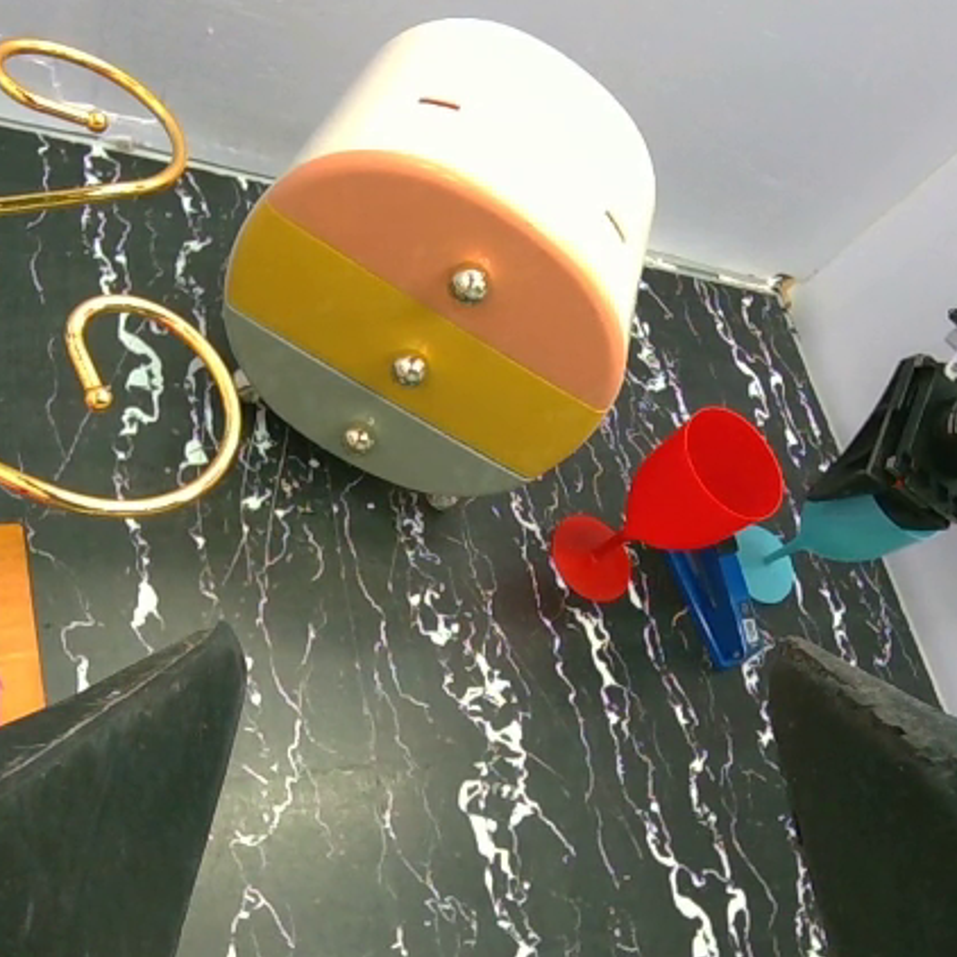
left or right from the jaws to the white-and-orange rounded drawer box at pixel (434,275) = Left
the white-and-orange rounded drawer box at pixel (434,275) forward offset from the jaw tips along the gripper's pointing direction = 32.4 centimeters
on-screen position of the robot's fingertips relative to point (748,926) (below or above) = Above
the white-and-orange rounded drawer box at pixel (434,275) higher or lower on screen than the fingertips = Higher
